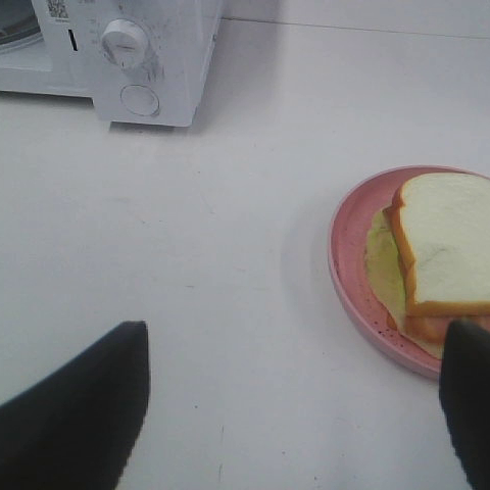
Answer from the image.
**Question:** how much to nudge the hand left or right for the sandwich @ (467, 255)
**Answer:** right 13.5 cm

**Question:** How far forward along the gripper's pointing direction does the sandwich @ (467, 255) sit relative to the gripper's fingertips?
**Answer:** approx. 25.3 cm

